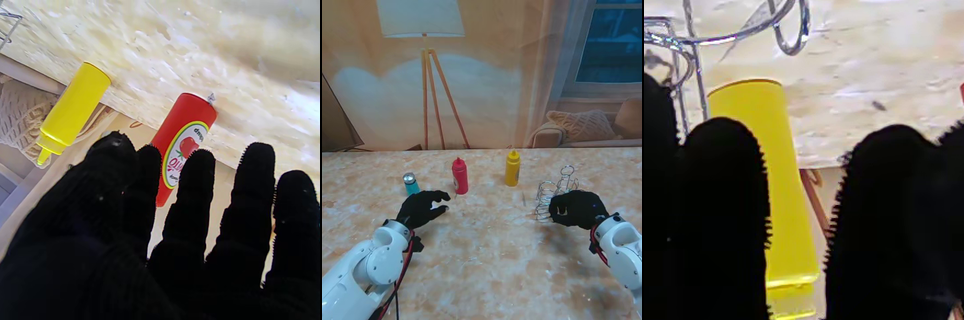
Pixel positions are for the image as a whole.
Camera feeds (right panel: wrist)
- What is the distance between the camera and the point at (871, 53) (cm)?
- around 34.3 centimetres
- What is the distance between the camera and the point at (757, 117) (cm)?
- around 34.1 centimetres
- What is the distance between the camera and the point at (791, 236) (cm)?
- around 32.4 centimetres
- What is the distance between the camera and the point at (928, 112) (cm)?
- around 48.3 centimetres
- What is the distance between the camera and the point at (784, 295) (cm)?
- around 31.6 centimetres
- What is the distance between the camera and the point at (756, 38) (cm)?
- around 29.6 centimetres
